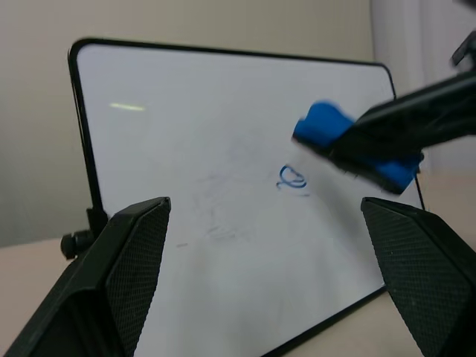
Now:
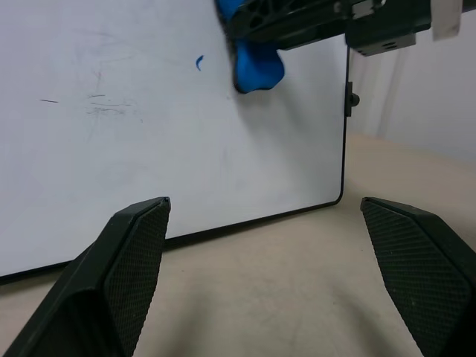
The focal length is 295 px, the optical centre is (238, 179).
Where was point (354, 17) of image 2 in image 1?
moved
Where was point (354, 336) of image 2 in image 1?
out of view
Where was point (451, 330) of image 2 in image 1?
on the gripper
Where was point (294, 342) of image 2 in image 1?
out of view
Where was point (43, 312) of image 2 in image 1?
on the gripper
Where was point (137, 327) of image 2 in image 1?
on the gripper
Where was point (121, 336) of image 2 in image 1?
on the gripper
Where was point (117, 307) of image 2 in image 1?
on the gripper
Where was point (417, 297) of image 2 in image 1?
on the gripper
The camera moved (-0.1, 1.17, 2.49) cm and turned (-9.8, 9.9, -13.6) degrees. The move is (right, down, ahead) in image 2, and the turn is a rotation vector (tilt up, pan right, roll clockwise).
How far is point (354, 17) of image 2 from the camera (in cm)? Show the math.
In image 1: it moved, so can't triangulate
Depth by eye ~ 13.9 cm
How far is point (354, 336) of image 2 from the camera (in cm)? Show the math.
In image 1: out of view, so can't triangulate
Depth by eye ~ 14.6 cm
